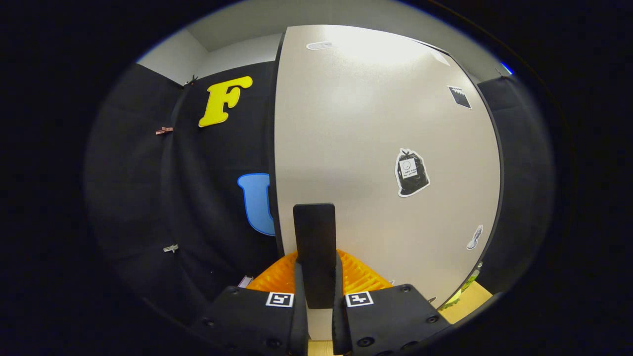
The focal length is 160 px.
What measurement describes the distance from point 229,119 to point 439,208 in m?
0.88

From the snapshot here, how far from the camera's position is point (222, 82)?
24.36 inches

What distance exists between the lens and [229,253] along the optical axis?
0.66m

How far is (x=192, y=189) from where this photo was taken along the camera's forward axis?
2.060ft

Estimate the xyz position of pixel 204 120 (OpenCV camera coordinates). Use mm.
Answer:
(-607, -381, 625)

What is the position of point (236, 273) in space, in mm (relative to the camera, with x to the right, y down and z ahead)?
(-434, 528, 634)

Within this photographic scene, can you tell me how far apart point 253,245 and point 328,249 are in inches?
28.20

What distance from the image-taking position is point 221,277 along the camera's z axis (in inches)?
23.94

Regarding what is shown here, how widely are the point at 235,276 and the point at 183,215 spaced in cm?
45.5

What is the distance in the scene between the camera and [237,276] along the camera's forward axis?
0.62m

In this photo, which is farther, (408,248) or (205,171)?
(205,171)

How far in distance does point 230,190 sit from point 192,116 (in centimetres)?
54.6

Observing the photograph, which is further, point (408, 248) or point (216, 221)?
point (216, 221)

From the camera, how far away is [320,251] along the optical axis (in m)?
0.11

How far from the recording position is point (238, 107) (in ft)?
2.19

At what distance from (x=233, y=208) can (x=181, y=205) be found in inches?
12.61

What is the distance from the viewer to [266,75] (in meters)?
0.68

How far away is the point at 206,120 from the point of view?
0.63 metres

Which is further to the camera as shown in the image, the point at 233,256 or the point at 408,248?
the point at 233,256

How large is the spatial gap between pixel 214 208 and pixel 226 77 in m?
0.85

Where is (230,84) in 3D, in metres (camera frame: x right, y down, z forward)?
(-0.505, -0.642, 0.637)
